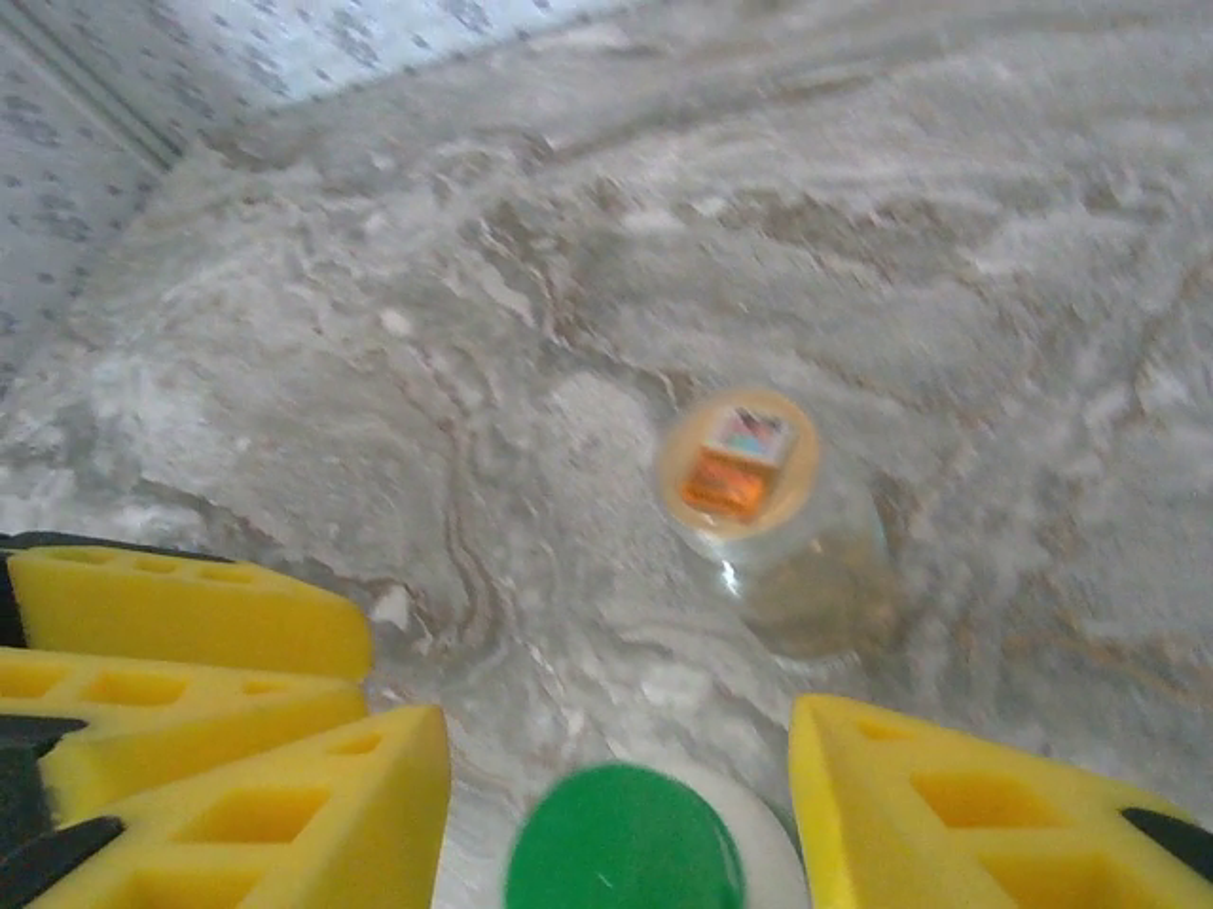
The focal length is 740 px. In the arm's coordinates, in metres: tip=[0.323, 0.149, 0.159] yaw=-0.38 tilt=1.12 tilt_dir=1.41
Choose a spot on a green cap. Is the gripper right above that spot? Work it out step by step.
Green cap: at (626, 851)
Where the gripper would land: (716, 792)
Offset right in the image ≈ -0.014 m
Offset up in the image ≈ -0.009 m
Image right, in the arm's axes = (cos(yaw), sin(yaw)) = (cos(-0.38), sin(-0.38)) = (0.929, -0.371)
Image up, in the arm's axes = (-sin(yaw), cos(yaw)) = (0.371, 0.929)
Move = offset right × image right + offset up × image up = -0.014 × (0.929, -0.371) + (-0.009) × (0.371, 0.929) = (-0.016, -0.003) m
Target = tip + move = (0.323, 0.149) + (-0.016, -0.003) = (0.307, 0.146) m
Distance to move = √((-0.016)² + (-0.003)²) = 0.016 m
Lined up (within 0.02 m)? 0.016 < 0.02, so yes
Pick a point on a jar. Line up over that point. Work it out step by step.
Jar: at (747, 464)
Where the gripper would land: (716, 792)
Offset right in the image ≈ 0.013 m
Offset up in the image ≈ 0.065 m
Image right, in the arm's axes = (cos(yaw), sin(yaw)) = (cos(-0.38), sin(-0.38)) = (0.929, -0.371)
Image up, in the arm's axes = (-sin(yaw), cos(yaw)) = (0.371, 0.929)
Move = offset right × image right + offset up × image up = 0.013 × (0.929, -0.371) + 0.065 × (0.371, 0.929) = (0.036, 0.056) m
Target = tip + move = (0.323, 0.149) + (0.036, 0.056) = (0.359, 0.205) m
Distance to move = √(0.036² + 0.056²) = 0.067 m
Lined up before moving (within 0.02 m)? 0.067 ≥ 0.02, so no
